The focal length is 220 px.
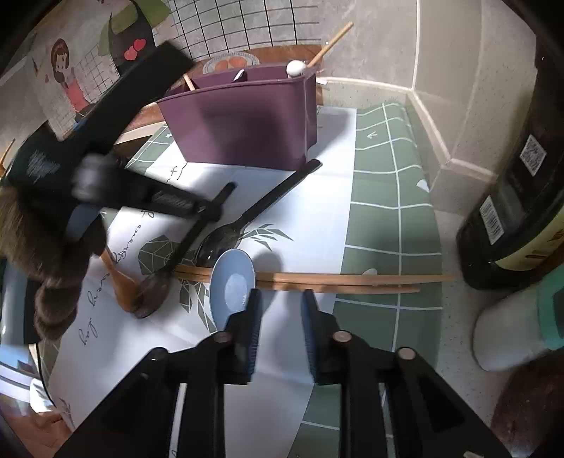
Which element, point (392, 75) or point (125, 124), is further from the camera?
point (392, 75)

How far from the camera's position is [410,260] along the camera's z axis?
0.154 metres

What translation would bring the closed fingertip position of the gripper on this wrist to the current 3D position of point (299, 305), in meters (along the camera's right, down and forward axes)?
(0.012, 0.012, 0.025)

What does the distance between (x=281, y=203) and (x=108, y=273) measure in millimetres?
214

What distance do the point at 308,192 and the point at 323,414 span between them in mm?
192

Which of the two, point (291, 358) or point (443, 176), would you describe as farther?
point (443, 176)

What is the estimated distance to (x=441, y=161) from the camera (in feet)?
0.487

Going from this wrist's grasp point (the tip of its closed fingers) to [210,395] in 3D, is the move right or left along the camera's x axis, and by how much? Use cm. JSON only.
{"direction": "left", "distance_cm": 2.2}

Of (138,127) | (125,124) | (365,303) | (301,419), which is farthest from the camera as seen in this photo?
(138,127)

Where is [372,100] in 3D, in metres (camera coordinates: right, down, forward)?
(0.146, -0.221, 0.273)

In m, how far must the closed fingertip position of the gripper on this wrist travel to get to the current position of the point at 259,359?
0.048

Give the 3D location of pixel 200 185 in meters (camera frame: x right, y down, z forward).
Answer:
(-0.097, -0.064, 0.243)

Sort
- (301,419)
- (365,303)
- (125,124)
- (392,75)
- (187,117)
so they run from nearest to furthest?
1. (125,124)
2. (301,419)
3. (365,303)
4. (187,117)
5. (392,75)

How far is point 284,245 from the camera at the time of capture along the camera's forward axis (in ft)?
0.605

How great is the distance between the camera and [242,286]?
150 millimetres

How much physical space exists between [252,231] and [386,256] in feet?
0.389

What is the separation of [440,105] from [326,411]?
0.979 ft

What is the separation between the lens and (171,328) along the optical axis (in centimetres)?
15.1

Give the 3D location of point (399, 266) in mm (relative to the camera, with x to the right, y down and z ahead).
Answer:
(94, 22, 155)

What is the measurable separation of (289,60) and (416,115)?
8.42 inches

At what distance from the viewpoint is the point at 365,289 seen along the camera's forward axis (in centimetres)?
14.8

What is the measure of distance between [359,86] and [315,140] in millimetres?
140

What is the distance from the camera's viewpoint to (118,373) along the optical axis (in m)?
0.130

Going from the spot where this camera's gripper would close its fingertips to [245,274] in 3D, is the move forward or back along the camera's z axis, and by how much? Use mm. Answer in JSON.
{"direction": "forward", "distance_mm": 19}

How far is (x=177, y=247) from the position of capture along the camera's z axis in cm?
20.0

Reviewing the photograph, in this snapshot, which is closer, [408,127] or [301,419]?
[301,419]

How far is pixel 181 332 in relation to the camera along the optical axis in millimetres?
149
